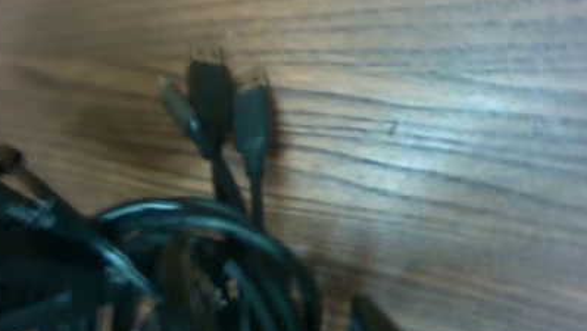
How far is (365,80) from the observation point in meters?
0.180

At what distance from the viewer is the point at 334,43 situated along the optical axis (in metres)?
0.185

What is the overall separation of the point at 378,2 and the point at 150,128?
0.110m

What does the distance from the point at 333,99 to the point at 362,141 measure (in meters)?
0.020

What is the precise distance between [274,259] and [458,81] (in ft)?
0.298

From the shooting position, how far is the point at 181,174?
0.201 metres

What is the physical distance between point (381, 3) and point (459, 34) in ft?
0.103

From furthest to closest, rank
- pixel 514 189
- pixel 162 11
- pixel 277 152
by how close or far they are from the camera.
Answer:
pixel 162 11 → pixel 277 152 → pixel 514 189

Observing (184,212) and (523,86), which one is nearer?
(184,212)

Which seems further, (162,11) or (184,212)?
(162,11)

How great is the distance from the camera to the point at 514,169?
0.162 metres

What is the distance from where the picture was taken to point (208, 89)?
186mm

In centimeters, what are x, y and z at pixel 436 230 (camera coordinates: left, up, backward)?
(-4.9, -2.2, -16.8)

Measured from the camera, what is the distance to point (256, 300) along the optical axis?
132mm

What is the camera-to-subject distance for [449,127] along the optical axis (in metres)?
0.169

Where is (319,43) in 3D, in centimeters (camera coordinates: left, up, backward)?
(-1.0, 4.8, -18.7)

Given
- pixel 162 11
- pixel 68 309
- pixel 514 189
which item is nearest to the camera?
pixel 68 309

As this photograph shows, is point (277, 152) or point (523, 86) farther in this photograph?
point (277, 152)

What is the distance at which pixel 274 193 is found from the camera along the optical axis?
188mm

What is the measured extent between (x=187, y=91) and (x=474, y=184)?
115 millimetres

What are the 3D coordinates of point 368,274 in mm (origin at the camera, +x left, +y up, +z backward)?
(-27, -39, -175)

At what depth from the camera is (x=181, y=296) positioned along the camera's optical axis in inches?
3.40
